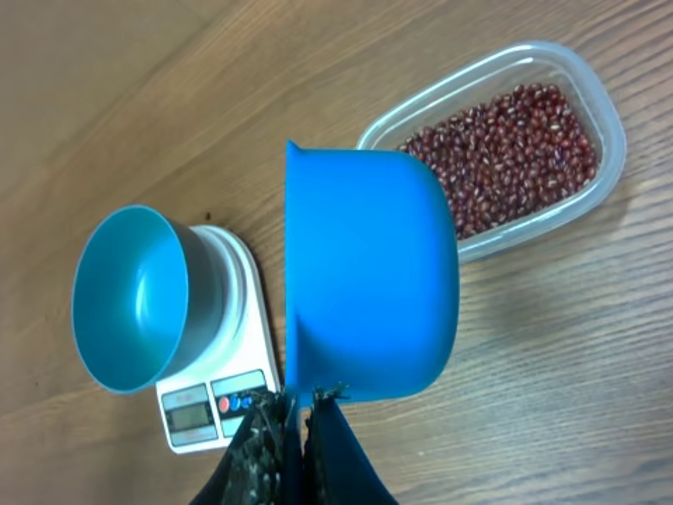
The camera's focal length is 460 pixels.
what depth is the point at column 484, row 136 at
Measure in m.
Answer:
0.317 m
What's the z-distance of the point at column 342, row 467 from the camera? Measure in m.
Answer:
0.063 m
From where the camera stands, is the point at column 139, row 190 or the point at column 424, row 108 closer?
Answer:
the point at column 424, row 108
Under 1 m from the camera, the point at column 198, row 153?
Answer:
yes
